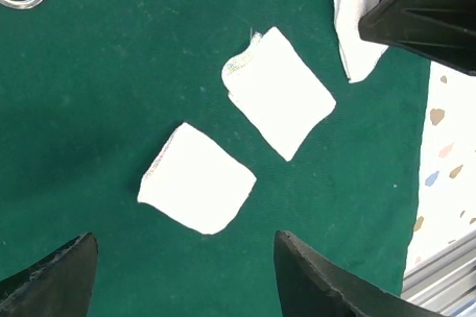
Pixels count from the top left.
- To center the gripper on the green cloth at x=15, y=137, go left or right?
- Left.
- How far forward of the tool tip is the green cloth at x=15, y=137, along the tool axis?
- 52 mm.
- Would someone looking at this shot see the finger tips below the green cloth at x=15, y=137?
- Yes.
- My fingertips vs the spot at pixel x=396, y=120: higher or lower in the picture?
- Lower.
